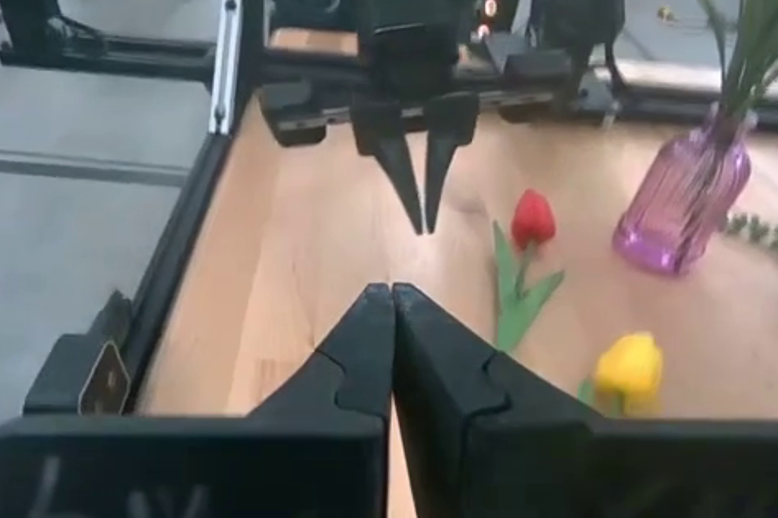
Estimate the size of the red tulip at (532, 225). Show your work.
Real size ~ 4.1 cm
Edge pixels: (522, 194), (539, 244)
Size in pixels = sqrt((539 - 522)**2 + (244 - 194)**2) = 53 px
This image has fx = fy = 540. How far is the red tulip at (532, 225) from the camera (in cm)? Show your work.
Depth = focal length * real size / size in pixels = 540 * 4.1 / 53 = 41.8 cm
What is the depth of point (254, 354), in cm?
32.9
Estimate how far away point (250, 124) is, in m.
0.545
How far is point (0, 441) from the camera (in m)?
0.034
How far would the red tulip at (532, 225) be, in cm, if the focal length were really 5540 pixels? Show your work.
Depth = focal length * real size / size in pixels = 5540 * 4.1 / 53 = 428.6 cm
